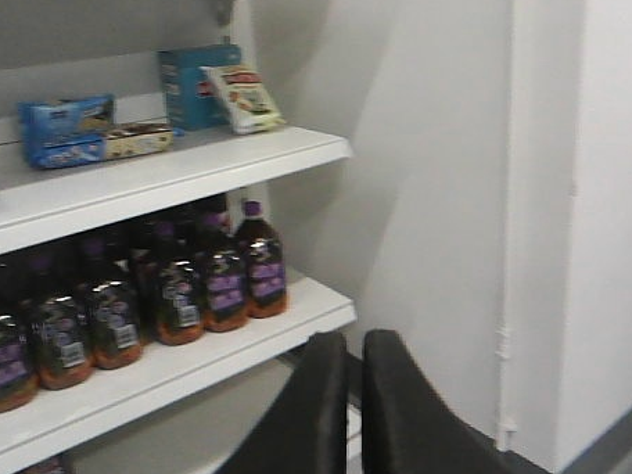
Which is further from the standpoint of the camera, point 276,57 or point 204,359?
point 276,57

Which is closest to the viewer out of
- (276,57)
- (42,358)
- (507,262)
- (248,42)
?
(42,358)

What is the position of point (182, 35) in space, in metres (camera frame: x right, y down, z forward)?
(-0.252, -0.381, 1.293)

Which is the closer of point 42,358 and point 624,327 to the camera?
point 42,358

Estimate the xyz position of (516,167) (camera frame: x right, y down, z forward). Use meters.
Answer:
(0.331, -0.116, 1.118)

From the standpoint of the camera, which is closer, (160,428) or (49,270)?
(49,270)

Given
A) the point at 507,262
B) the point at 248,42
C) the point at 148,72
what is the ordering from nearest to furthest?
the point at 507,262
the point at 148,72
the point at 248,42

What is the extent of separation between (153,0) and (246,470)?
4.186 feet

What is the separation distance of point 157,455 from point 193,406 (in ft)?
0.471

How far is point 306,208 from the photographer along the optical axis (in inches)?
63.85

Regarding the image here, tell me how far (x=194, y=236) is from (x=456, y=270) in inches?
19.40

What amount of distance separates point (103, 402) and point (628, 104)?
0.933 m

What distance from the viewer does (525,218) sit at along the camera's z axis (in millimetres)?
1139

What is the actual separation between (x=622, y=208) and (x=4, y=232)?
96.6 cm

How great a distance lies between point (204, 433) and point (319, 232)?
1.717ft

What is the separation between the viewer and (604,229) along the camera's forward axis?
115.2 cm

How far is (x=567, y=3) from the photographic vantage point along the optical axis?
96.8 cm

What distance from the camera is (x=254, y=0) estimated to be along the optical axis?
140.6 centimetres

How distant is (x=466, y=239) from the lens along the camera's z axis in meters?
1.251

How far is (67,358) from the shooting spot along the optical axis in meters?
1.024

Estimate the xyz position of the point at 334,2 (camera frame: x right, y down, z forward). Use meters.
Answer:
(0.035, -0.455, 1.309)

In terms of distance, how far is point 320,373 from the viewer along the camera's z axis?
9.9cm

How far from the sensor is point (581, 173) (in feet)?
3.455
